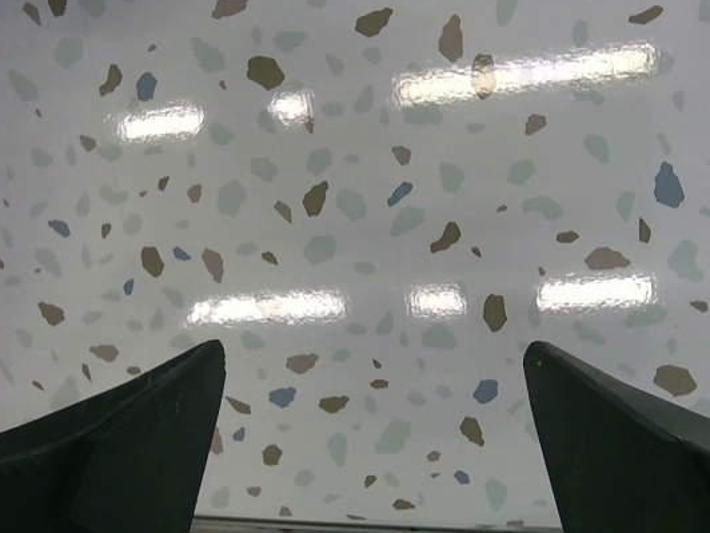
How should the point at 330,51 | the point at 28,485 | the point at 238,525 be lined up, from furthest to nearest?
the point at 238,525
the point at 330,51
the point at 28,485

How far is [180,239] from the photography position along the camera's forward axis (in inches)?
12.20

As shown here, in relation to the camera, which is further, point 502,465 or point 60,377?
point 60,377

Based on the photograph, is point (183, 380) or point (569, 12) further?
point (569, 12)

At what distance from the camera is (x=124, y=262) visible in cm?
32.4

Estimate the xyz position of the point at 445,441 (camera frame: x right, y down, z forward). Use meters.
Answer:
(0.052, 0.101, 0.297)

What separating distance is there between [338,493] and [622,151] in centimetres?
25.1

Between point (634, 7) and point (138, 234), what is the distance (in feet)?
0.934

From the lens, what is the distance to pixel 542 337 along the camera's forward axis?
27.2 centimetres

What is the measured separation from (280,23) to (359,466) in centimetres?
25.1

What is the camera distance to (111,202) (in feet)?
1.040

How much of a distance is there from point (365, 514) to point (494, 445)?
0.312 feet

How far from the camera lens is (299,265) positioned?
29.5cm

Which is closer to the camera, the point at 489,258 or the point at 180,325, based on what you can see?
the point at 489,258

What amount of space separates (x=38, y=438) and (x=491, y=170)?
0.750 feet

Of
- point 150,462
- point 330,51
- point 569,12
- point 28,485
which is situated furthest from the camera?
point 330,51

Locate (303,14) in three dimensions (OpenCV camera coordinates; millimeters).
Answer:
(-25, -126, 268)

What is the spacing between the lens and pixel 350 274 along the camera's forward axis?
289mm

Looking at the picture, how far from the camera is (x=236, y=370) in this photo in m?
0.318

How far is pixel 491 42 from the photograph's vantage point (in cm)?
25.1

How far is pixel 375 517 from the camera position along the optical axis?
1.044ft

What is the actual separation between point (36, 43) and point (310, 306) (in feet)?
0.704

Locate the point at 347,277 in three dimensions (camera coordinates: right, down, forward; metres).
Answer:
(-0.004, 0.006, 0.290)
